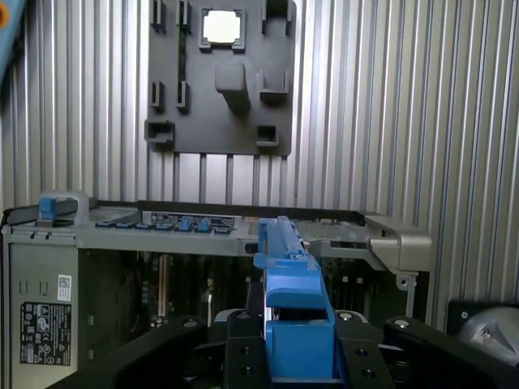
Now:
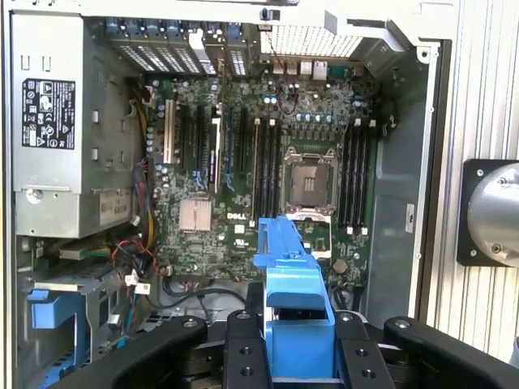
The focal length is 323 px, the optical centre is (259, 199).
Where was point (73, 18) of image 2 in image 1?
[69, 249]
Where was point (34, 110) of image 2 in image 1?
[32, 330]
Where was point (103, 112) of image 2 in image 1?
[98, 307]
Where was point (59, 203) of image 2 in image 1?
out of view
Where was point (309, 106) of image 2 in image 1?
hidden
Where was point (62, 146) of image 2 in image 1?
[58, 362]
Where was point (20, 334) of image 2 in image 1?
out of view
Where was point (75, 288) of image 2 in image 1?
out of view
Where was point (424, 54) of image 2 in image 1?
[404, 281]
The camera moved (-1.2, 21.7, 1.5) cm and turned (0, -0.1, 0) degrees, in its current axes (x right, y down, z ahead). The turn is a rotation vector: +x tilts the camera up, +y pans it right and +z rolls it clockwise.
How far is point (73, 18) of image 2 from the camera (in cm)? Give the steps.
Same point in image 1: (69, 249)
Lens distortion: small
Corrected for the turn = (69, 249) rotated by (0, 0.1, 0) degrees = (70, 249)
Disparity in y = 249 − 18 = 231 px
Pixels from centre = 249 − 199 = 50 px
Depth = (focal length × move down − pixels from centre × move ahead) / disparity = (323 × 21.7 − 50 × 1.5) / 231 = (7009.1 − 75) / 231 = 6934.1 / 231 = 30.0 cm
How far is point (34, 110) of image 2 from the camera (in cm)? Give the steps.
Same point in image 1: (32, 330)
Lens distortion: small
Corrected for the turn = (32, 330) rotated by (0, 0.1, 0) degrees = (33, 330)
Disparity in y = 330 − 110 = 220 px
Pixels from centre = 330 − 199 = 131 px
Depth = (focal length × move down − pixels from centre × move ahead) / disparity = (323 × 21.7 − 131 × 1.5) / 220 = (7009.1 − 196.5) / 220 = 6812.6 / 220 = 31.0 cm
